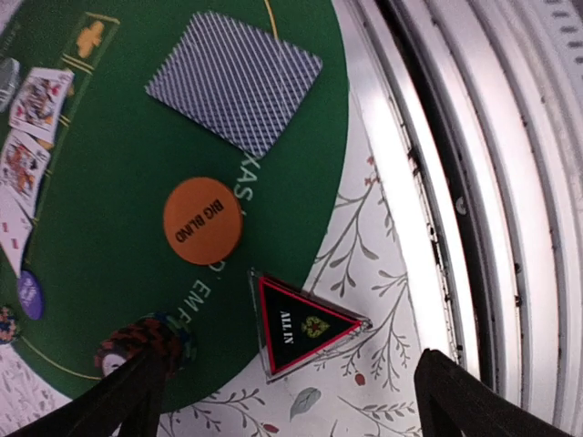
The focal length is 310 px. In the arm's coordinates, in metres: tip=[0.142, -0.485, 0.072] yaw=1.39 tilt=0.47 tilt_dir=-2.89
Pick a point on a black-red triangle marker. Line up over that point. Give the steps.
Black-red triangle marker: pixel (301, 327)
Going straight down, the gripper lands at: (315, 312)
Offset right in the image ≈ -0.008 m
Offset up in the image ≈ -0.009 m
Image right, in the arm's axes = (cos(yaw), sin(yaw)) = (cos(1.39), sin(1.39)) = (0.180, 0.984)
Image up, in the arm's axes = (-sin(yaw), cos(yaw)) = (-0.984, 0.180)
Move = offset right × image right + offset up × image up = -0.008 × (0.180, 0.984) + (-0.009) × (-0.984, 0.180) = (0.007, -0.009) m
New position = tip + move = (0.142, -0.485) + (0.007, -0.009) = (0.149, -0.494) m
Length of the move = √(0.007² + (-0.009)²) = 0.011 m
Lined up to begin with (within 0.02 m)? 0.011 < 0.02, so yes
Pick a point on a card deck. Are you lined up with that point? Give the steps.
Card deck: pixel (35, 111)
Going straight down, the gripper lands at: (315, 312)
Offset right in the image ≈ -0.246 m
Offset up in the image ≈ 0.142 m
Image right, in the arm's axes = (cos(yaw), sin(yaw)) = (cos(1.39), sin(1.39)) = (0.180, 0.984)
Image up, in the arm's axes = (-sin(yaw), cos(yaw)) = (-0.984, 0.180)
Move = offset right × image right + offset up × image up = -0.246 × (0.180, 0.984) + 0.142 × (-0.984, 0.180) = (-0.184, -0.217) m
New position = tip + move = (0.142, -0.485) + (-0.184, -0.217) = (-0.042, -0.702) m
Length of the move = √((-0.184)² + (-0.217)²) = 0.285 m
Lined up (within 0.02 m)? 0.285 ≥ 0.02, so no
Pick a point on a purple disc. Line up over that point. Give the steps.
Purple disc: pixel (29, 287)
Going straight down, the gripper lands at: (315, 312)
Offset right in the image ≈ -0.255 m
Offset up in the image ≈ -0.016 m (measured in the arm's xy plane; from this camera angle, the point appears above the landing spot)
Image right, in the arm's axes = (cos(yaw), sin(yaw)) = (cos(1.39), sin(1.39)) = (0.180, 0.984)
Image up, in the arm's axes = (-sin(yaw), cos(yaw)) = (-0.984, 0.180)
Move = offset right × image right + offset up × image up = -0.255 × (0.180, 0.984) + (-0.016) × (-0.984, 0.180) = (-0.030, -0.254) m
New position = tip + move = (0.142, -0.485) + (-0.030, -0.254) = (0.112, -0.739) m
Length of the move = √((-0.030)² + (-0.254)²) = 0.256 m
Lined up to begin with (within 0.02 m)? 0.256 ≥ 0.02, so no
